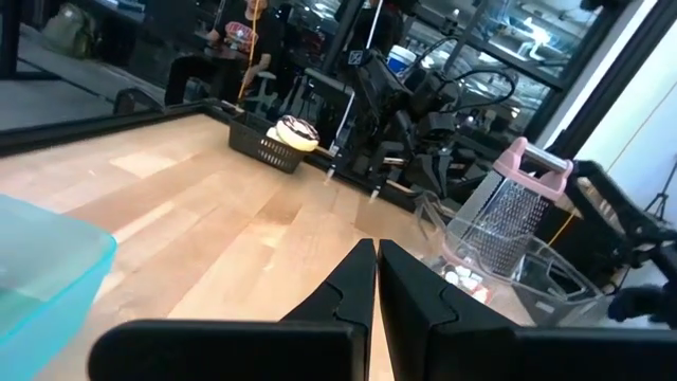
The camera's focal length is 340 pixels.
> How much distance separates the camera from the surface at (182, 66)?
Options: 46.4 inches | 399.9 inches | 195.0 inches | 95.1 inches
95.1 inches
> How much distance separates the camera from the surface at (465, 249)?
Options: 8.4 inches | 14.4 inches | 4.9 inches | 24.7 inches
24.7 inches
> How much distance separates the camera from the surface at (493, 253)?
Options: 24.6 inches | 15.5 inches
24.6 inches
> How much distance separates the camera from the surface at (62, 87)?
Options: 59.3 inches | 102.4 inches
102.4 inches
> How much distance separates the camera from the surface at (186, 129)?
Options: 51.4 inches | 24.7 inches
24.7 inches
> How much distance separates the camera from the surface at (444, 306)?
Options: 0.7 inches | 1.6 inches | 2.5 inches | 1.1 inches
2.5 inches
